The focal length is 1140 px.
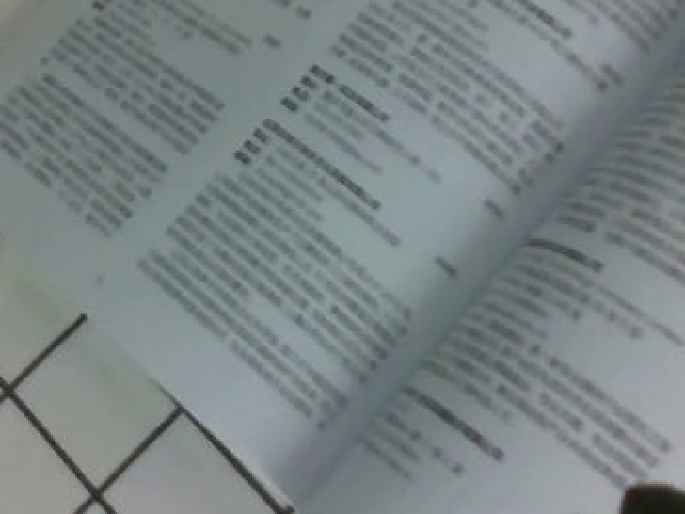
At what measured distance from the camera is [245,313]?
0.370 m

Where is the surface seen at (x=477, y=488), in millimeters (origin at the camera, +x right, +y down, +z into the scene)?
(35, 61, 305)

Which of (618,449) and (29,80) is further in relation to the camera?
(29,80)

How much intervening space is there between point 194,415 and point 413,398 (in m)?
0.071

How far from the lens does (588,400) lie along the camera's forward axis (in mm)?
308

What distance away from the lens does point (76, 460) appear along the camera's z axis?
0.368 metres

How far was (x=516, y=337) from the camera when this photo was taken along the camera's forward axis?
0.324 meters

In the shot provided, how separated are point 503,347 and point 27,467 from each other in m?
0.162

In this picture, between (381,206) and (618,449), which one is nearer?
(618,449)

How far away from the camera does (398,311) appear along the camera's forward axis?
36.8cm

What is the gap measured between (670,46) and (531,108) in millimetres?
48

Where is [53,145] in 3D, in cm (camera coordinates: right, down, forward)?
(-10.4, -4.0, 40.3)

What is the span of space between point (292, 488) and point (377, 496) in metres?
0.035

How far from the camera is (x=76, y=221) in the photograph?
392 millimetres

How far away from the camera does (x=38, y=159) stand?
0.402 m

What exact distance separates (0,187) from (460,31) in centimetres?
17.0

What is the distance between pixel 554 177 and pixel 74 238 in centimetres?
16.2

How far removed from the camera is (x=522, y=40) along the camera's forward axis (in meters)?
0.392

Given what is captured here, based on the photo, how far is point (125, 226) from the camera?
387 mm

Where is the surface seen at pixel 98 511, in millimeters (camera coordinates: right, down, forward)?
(-78, 82, 361)
